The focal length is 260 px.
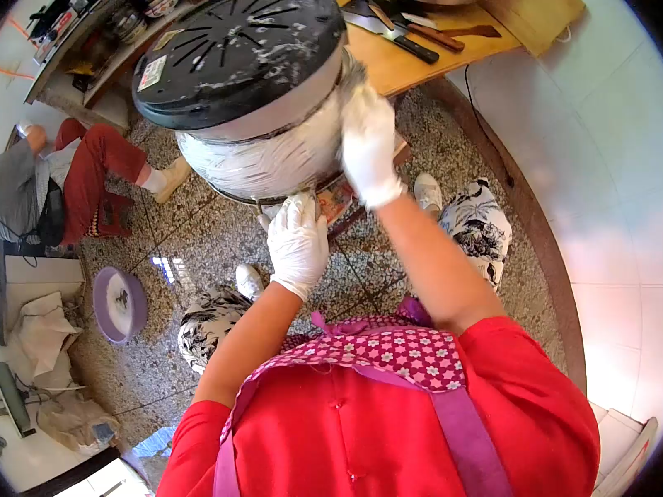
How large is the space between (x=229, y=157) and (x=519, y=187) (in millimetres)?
1041

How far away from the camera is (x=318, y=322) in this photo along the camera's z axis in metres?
0.308

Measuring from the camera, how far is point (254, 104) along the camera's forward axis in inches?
7.69

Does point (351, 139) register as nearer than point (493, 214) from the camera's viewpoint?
Yes

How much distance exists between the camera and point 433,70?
1.277 ft

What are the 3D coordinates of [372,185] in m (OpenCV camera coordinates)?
(0.048, -0.073, 0.290)

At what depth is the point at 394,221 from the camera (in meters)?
0.295

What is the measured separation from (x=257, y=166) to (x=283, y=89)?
0.114 m

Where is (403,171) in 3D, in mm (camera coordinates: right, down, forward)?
(254, -269, 843)

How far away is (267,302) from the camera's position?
0.335 metres

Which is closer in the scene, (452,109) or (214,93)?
(214,93)

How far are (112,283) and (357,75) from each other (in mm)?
1253

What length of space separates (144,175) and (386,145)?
94.4 cm

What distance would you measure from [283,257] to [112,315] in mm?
1148

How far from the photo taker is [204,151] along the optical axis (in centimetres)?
28.7

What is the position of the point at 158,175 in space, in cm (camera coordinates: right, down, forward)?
(-70.5, -29.9, 83.9)

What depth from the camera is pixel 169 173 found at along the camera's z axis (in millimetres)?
892

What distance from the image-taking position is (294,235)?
359 mm

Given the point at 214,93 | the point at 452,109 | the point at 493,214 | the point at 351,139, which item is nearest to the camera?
the point at 214,93

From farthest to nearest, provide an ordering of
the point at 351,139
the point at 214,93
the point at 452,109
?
the point at 452,109 → the point at 351,139 → the point at 214,93

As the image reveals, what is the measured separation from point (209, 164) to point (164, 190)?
2.679 ft

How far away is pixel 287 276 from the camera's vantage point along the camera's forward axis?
367 mm
